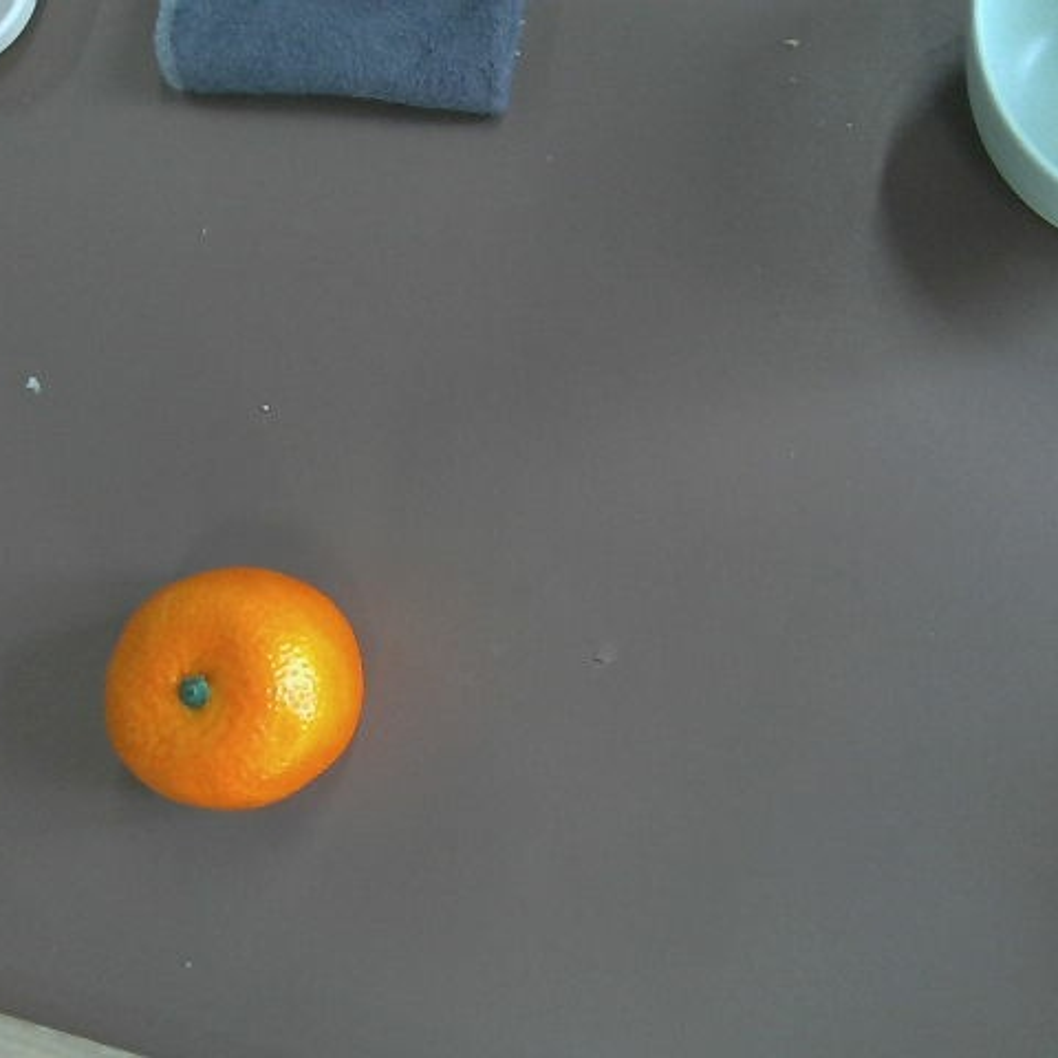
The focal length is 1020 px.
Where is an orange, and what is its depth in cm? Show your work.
Position in the image: (236, 686)
Edges: (106, 688), (364, 688)
Size in pixels = 364 - 106 = 258 px
Actual size: about 7.1 cm
Distance = focal length * actual size / size in pixels = 1020 * 7.1 / 258 = 28.1 cm
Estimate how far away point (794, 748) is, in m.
0.321
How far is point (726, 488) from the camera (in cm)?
33.3
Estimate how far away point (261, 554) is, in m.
0.341
